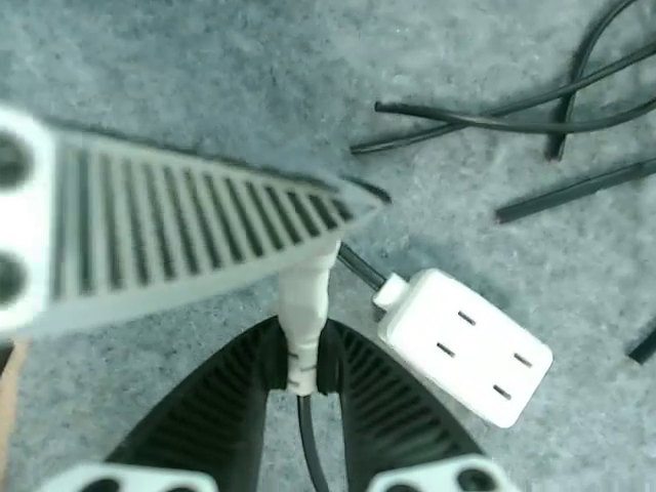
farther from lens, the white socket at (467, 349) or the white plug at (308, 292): the white socket
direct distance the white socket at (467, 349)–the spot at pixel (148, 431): 0.09 m
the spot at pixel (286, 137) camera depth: 0.16 m
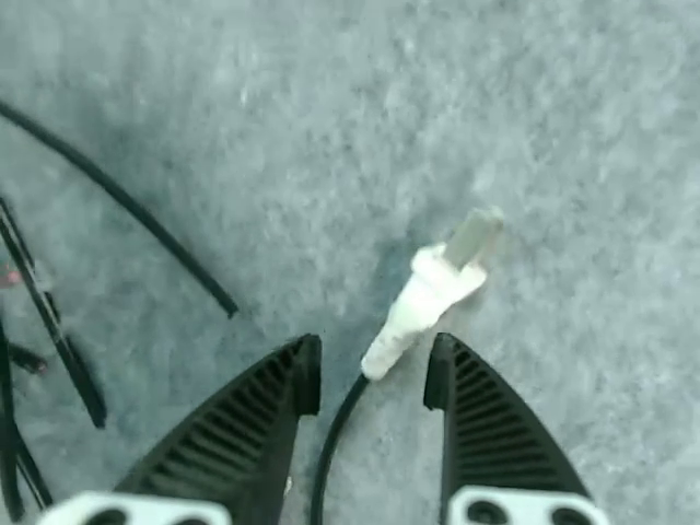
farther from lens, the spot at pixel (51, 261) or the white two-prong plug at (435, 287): the spot at pixel (51, 261)
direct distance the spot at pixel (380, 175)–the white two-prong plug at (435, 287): 0.03 m
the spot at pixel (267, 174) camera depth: 0.13 m
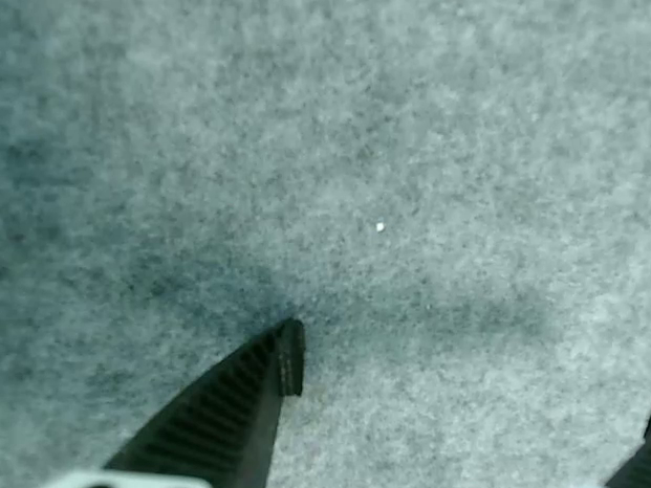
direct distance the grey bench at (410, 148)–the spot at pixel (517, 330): 0.05 m
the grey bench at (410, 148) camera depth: 0.11 m
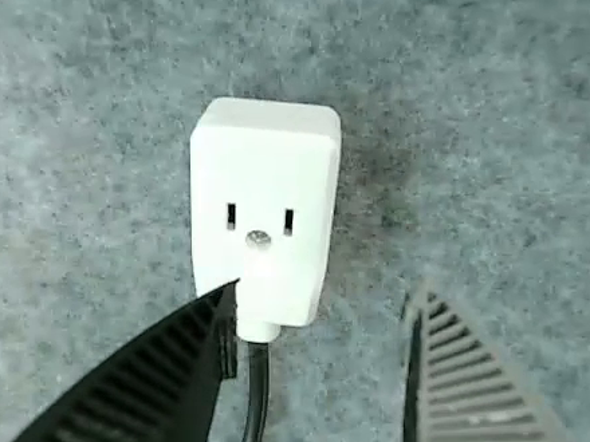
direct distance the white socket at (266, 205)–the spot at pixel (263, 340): 0.04 m
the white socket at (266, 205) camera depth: 0.12 m
